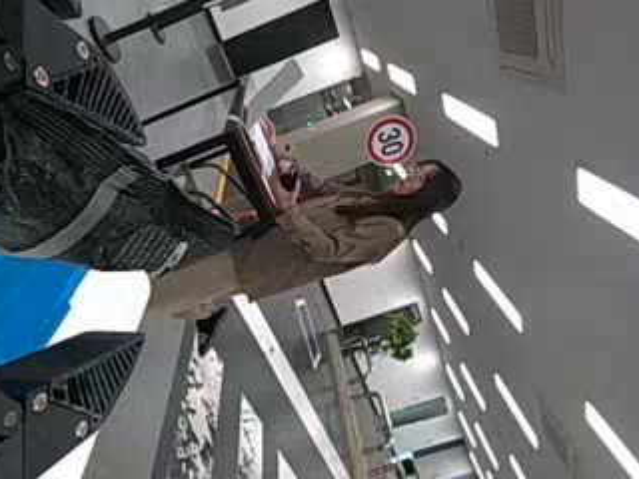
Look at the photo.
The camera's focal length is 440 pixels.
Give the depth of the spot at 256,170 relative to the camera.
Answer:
133.2 centimetres
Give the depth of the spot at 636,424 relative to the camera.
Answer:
354.4 centimetres
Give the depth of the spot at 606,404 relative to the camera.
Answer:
395.9 centimetres
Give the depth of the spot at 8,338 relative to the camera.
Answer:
40.8 centimetres
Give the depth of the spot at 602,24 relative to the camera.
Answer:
255.6 centimetres
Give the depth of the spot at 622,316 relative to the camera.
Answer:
326.1 centimetres
